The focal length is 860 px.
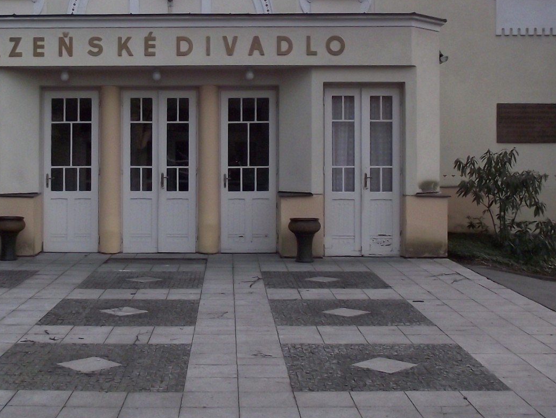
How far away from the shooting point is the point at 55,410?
628cm

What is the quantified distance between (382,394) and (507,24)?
11385mm

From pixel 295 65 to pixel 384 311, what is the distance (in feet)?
17.2

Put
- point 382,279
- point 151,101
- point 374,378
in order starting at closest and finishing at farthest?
point 374,378 → point 382,279 → point 151,101

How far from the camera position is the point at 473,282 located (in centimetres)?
1224

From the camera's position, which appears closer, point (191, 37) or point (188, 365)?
point (188, 365)

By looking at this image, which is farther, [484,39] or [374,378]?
[484,39]

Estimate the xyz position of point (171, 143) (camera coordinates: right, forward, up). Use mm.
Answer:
(-1836, 14653, 1122)

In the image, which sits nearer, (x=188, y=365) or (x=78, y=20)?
(x=188, y=365)

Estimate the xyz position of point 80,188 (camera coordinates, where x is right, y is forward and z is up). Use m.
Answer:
(-3.40, 14.69, 0.35)

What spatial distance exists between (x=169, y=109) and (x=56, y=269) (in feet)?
11.3

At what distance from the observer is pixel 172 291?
1121cm

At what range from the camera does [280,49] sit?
45.4 feet

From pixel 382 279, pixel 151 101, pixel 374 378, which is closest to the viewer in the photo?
pixel 374 378

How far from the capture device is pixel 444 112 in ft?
54.0

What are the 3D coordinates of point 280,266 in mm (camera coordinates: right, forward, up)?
(27, 13291, -867)

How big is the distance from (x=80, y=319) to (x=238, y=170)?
5863 mm

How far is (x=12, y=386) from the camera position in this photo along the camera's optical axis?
6.83m

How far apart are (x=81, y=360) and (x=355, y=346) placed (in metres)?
2.54

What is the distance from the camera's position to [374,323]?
30.8 feet

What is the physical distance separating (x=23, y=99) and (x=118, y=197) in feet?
7.54

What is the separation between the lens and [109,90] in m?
14.3

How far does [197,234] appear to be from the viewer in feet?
48.2
